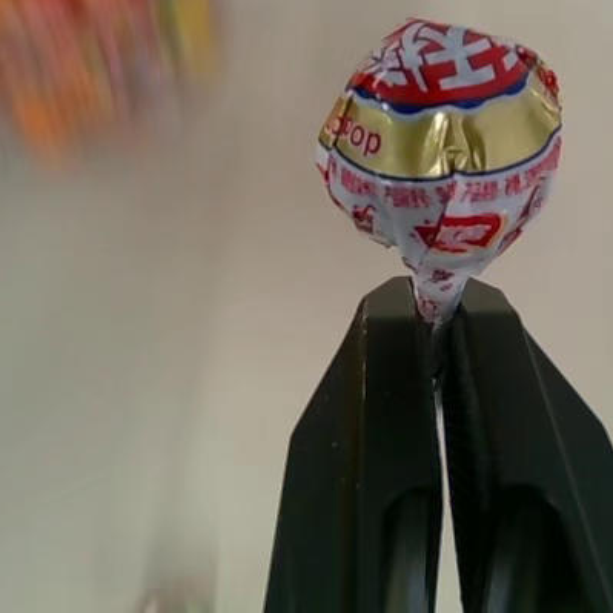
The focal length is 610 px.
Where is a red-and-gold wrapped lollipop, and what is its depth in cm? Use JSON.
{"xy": [440, 145], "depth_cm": 7.1}
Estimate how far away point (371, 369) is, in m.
0.071
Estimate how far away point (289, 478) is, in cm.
6.2
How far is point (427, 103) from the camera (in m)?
0.073
